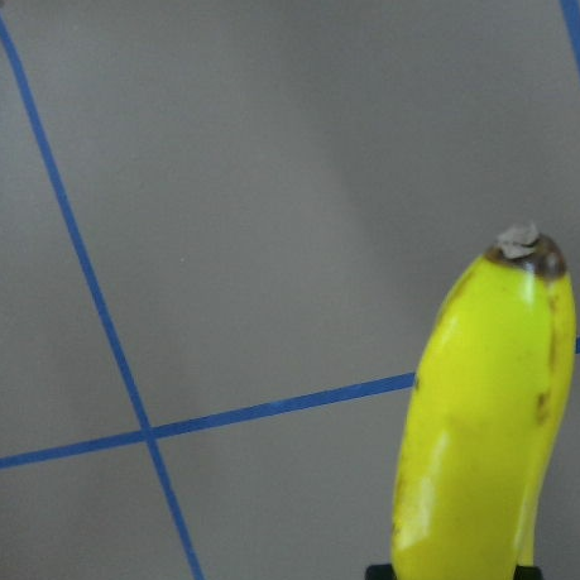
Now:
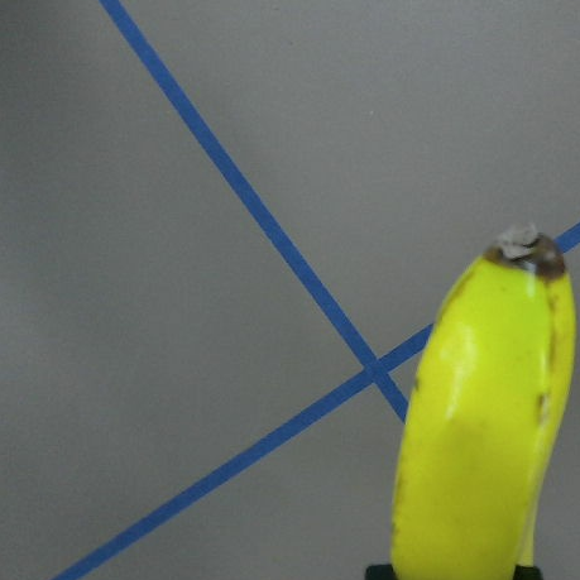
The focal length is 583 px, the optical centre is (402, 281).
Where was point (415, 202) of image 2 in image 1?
[197, 334]
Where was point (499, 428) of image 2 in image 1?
moved
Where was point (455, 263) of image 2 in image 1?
[214, 387]
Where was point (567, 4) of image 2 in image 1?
[334, 236]
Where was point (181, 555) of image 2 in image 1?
[10, 493]
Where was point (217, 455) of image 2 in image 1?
[42, 443]
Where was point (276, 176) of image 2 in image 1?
[113, 277]
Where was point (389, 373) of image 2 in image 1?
[156, 440]
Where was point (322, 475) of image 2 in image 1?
[101, 485]
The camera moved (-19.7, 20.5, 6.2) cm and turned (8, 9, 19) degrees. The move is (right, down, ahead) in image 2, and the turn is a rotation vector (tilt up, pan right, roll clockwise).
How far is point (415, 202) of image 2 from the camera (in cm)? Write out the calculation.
Same point in image 1: (197, 334)
Lens distortion: small
With the camera's turn undone = (197, 334) rotated by (-8, -9, -19) degrees = (127, 510)
Shift in y = 510 - 202 = 308 px
Pixels from centre = 510 - 281 = 229 px
Depth = (focal length · move down - pixels from centre · move ahead) / shift = (583 · 20.5 - 229 · 6.2) / 308 = (11951.5 - 1419.8) / 308 = 10531.7 / 308 = 34.2 cm
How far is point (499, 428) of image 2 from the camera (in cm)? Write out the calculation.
Same point in image 1: it moved, so can't triangulate
Depth by eye ≈ 12.1 cm
